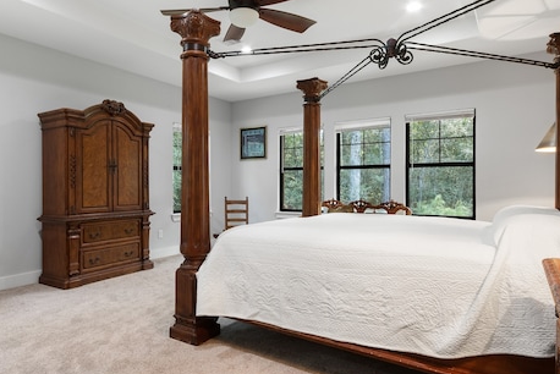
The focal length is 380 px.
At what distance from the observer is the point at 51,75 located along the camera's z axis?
417cm

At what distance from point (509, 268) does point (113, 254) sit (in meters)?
3.97

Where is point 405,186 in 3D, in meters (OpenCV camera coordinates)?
(1.70, -0.01, 5.24)

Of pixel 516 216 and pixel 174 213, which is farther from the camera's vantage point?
pixel 174 213

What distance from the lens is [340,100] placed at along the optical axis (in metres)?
5.74

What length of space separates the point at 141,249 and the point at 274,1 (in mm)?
3337

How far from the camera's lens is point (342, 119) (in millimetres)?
5715

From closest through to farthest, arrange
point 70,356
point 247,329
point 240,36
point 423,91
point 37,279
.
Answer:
point 70,356 → point 247,329 → point 240,36 → point 37,279 → point 423,91

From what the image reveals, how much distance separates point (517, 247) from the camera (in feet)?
5.48

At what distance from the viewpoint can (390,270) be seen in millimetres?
1886

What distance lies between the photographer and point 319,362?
235cm

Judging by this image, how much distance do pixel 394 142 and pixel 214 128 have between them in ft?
9.85

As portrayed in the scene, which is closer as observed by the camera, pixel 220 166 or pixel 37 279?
pixel 37 279

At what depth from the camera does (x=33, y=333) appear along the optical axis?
2668mm

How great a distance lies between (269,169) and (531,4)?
4.15 meters

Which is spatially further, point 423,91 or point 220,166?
point 220,166

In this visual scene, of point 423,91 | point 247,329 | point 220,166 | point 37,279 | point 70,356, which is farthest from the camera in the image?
point 220,166

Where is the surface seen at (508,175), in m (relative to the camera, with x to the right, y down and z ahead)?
(2.69, -0.14, 4.61)

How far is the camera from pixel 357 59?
4656mm

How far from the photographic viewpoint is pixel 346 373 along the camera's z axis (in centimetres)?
222

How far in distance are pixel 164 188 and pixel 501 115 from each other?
454cm

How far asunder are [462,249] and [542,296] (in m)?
0.35

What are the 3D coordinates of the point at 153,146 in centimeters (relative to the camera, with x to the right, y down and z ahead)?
(-184, -59, 537)
